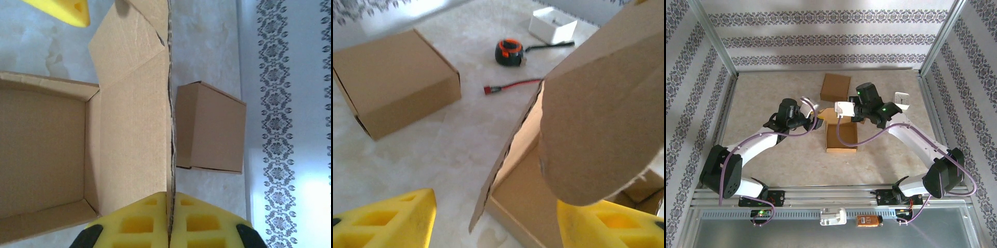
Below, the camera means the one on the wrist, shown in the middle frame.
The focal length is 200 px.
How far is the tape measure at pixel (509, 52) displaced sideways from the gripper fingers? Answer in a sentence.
With respect to the gripper tips, the lateral displacement of the tape measure at pixel (509, 52) is 2.3 centimeters to the right.
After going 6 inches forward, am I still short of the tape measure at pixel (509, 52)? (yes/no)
yes
